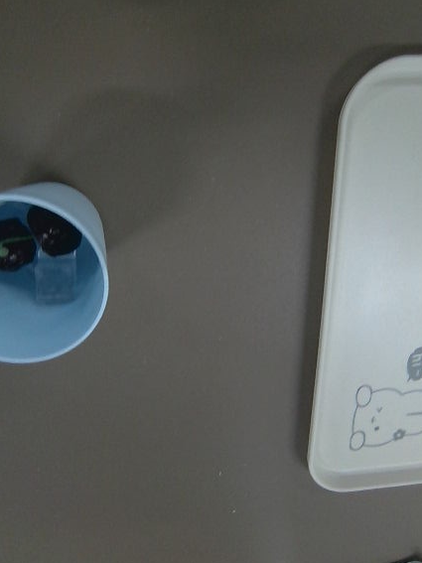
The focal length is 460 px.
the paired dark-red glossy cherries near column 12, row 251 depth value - 24.1 centimetres.
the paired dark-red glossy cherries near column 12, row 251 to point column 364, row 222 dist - 20.8 centimetres.
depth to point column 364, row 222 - 29.0 centimetres.
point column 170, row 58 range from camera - 24.1 centimetres.
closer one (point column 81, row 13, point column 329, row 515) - Point column 81, row 13.
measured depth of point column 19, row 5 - 22.2 centimetres.
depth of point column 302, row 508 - 38.2 centimetres.
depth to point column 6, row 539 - 35.5 centimetres.
